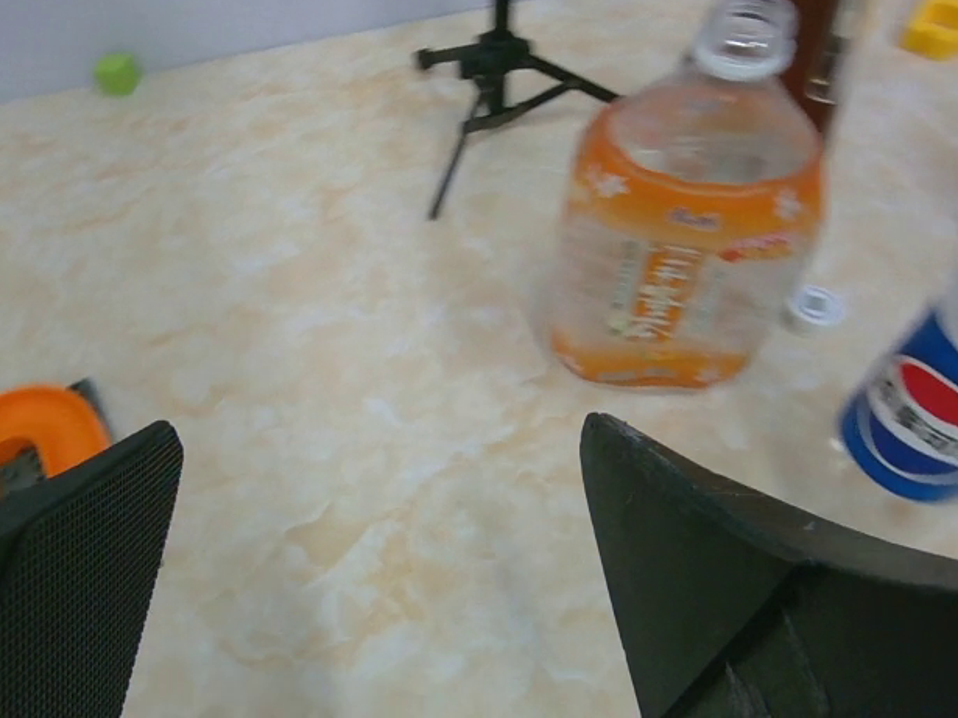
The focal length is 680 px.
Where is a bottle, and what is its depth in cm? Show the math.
Pixel: (689, 228)
Edge pixels: (571, 175), (820, 204)
Apparent span = √((820 − 571)² + (204 − 175)²) = 251 px
True span ≈ 9.4 cm
Depth = focal length × true span / apparent span = 680 × 9.4 / 251 = 25.5 cm
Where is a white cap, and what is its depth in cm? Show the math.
Pixel: (743, 47)
Edge pixels: (701, 33), (791, 38)
Apparent span = √((791 − 701)² + (38 − 33)²) = 90 px
True span ≈ 3.0 cm
Depth = focal length × true span / apparent span = 680 × 3.0 / 90 = 22.7 cm
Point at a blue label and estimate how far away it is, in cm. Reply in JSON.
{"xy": [936, 418], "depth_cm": 23.8}
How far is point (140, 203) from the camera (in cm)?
49.9
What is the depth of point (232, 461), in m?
0.366
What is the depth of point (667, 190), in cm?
25.7
